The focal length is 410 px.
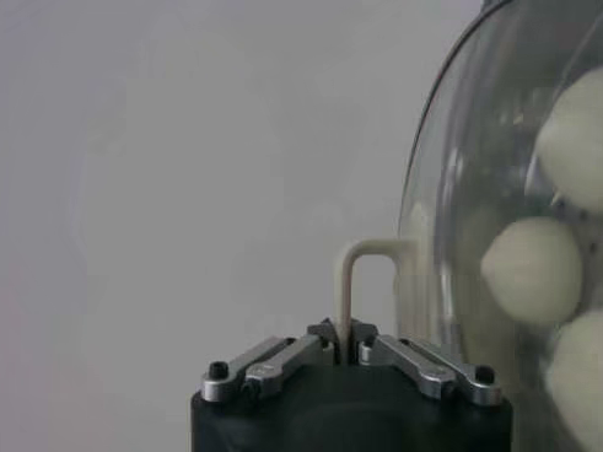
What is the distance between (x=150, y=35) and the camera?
53.0cm

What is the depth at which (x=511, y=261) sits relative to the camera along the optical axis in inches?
10.73

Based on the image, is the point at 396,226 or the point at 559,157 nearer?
the point at 559,157

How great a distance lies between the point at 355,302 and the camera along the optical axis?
1.706 ft

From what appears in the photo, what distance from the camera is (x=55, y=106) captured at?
1.784 feet

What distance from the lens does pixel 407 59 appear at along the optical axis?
0.50m

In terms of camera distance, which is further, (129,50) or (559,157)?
(129,50)

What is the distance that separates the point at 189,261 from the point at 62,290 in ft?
0.57

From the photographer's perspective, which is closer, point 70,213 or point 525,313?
point 525,313

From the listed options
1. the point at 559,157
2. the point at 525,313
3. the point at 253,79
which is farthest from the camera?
the point at 253,79

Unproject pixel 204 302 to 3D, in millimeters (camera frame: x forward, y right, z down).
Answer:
(530, -125, 99)

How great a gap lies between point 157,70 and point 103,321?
332mm

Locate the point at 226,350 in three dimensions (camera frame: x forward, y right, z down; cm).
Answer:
(52.7, -9.6, 16.1)

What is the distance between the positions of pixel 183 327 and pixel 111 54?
14.38 inches

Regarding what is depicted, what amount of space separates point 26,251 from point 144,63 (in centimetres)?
29.0

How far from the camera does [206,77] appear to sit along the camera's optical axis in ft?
1.70

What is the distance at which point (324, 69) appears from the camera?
50.6 centimetres

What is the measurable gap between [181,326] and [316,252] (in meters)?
0.20

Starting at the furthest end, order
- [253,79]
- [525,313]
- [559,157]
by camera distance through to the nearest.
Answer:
[253,79] > [525,313] > [559,157]

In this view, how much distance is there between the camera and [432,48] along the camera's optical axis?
0.50 meters

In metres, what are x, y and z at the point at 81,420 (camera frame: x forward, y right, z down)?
(0.538, -0.286, 0.254)

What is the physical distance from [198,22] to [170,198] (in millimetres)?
225

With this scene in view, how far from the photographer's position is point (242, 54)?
51.2 centimetres
